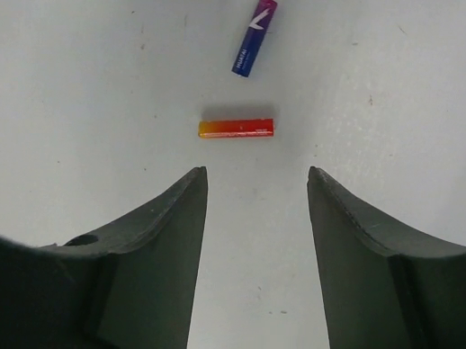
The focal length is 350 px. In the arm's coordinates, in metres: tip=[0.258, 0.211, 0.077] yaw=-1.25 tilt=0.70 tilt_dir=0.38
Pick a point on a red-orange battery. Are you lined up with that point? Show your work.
Red-orange battery: pixel (234, 128)
Where the gripper would land, going straight down: (263, 143)
Error right in the picture ≈ -0.016 m
Error up in the picture ≈ 0.011 m
Picture right, in the arm's axes = (cos(yaw), sin(yaw)) = (cos(-1.25), sin(-1.25)) = (0.315, -0.949)
Picture up, in the arm's axes = (-sin(yaw), cos(yaw)) = (0.949, 0.315)
Move = error right × picture right + error up × picture up = -0.016 × (0.315, -0.949) + 0.011 × (0.949, 0.315) = (0.005, 0.019) m
Target = tip + move = (0.258, 0.211) + (0.005, 0.019) = (0.263, 0.230) m
Length of the move = √(0.005² + 0.019²) = 0.01965 m
Lined up (within 0.02 m)? 0.01965 < 0.02, so yes
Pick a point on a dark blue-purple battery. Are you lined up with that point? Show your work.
Dark blue-purple battery: pixel (266, 7)
Where the gripper would land, going straight down: (263, 143)
Error right in the picture ≈ 0.003 m
Error up in the picture ≈ 0.075 m
Picture right, in the arm's axes = (cos(yaw), sin(yaw)) = (cos(-1.25), sin(-1.25)) = (0.315, -0.949)
Picture up, in the arm's axes = (-sin(yaw), cos(yaw)) = (0.949, 0.315)
Move = error right × picture right + error up × picture up = 0.003 × (0.315, -0.949) + 0.075 × (0.949, 0.315) = (0.072, 0.021) m
Target = tip + move = (0.258, 0.211) + (0.072, 0.021) = (0.330, 0.232) m
Length of the move = √(0.072² + 0.021²) = 0.075 m
Lined up (within 0.02 m)? 0.075 ≥ 0.02, so no
